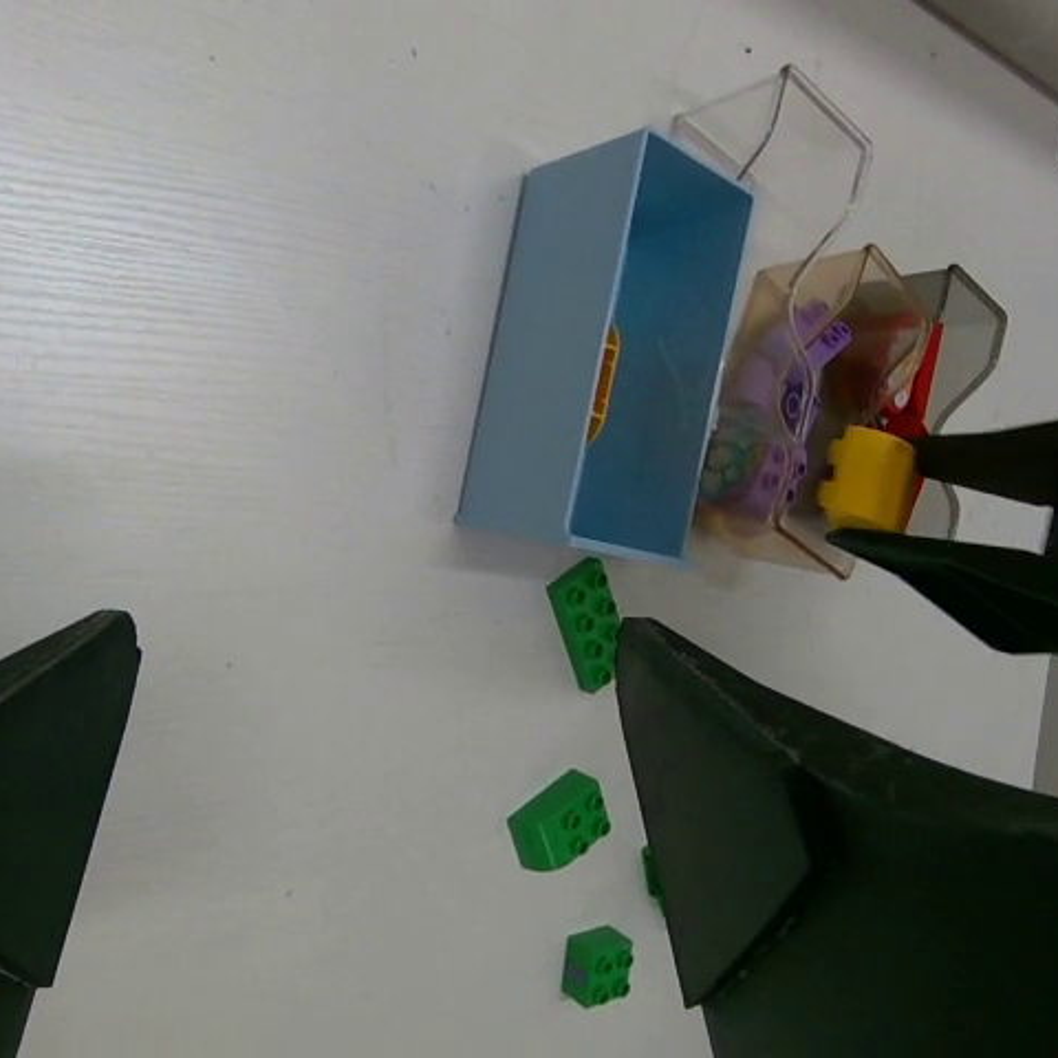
[request] To pick up the green brick located at (563, 821), how wide is it across in millimeters?
[reply] Roughly 51 millimeters.
[request] What's the camera depth reading for the yellow lego located at (871, 490) in millimeters?
[reply] Roughly 298 millimeters.
